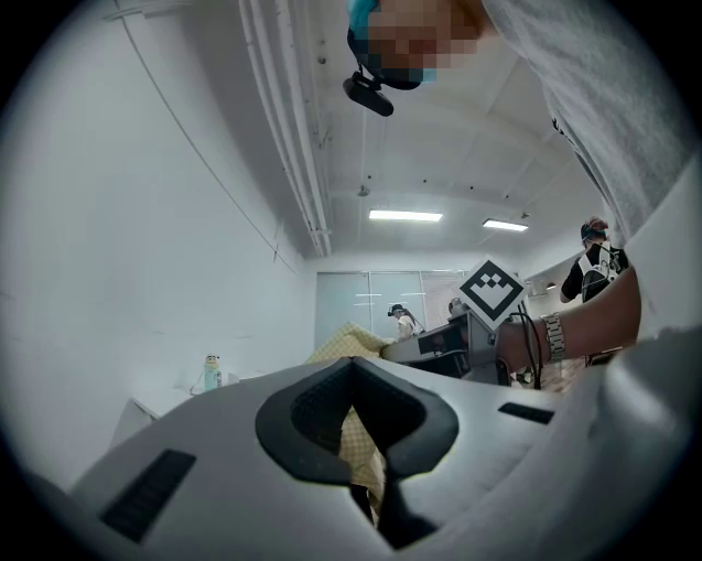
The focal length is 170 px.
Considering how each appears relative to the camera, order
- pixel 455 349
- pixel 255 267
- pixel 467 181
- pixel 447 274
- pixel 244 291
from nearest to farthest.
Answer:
pixel 455 349 < pixel 244 291 < pixel 255 267 < pixel 467 181 < pixel 447 274

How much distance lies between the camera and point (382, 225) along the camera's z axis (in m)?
3.60

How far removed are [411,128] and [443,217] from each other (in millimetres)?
2082

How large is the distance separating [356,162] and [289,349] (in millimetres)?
3206

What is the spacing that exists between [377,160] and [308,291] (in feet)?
8.89

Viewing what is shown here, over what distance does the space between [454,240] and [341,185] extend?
2981mm

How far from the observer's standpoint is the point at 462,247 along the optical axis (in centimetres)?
361.4

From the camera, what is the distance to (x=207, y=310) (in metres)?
0.91

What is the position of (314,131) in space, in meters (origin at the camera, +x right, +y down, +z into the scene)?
(-0.421, -1.722, 1.507)

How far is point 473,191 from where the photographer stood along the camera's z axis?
2.73 meters

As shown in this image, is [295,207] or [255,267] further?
[295,207]

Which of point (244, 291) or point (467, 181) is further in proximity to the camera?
point (467, 181)

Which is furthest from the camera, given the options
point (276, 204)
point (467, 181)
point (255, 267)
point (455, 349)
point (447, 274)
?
point (447, 274)

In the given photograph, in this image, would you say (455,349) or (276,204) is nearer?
(455,349)

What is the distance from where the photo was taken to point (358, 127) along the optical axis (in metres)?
1.88

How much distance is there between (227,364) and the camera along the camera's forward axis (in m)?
1.04

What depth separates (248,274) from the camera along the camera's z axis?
1440 millimetres

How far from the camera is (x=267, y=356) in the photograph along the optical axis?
167.3 cm

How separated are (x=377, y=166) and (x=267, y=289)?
258.5cm

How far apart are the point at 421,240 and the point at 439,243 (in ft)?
1.50

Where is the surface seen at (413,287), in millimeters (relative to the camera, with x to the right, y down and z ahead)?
(1296, 139, 3301)

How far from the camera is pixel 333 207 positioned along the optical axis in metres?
3.18

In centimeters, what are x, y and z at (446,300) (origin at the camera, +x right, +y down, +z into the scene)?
(201.8, 42.3, 320.5)
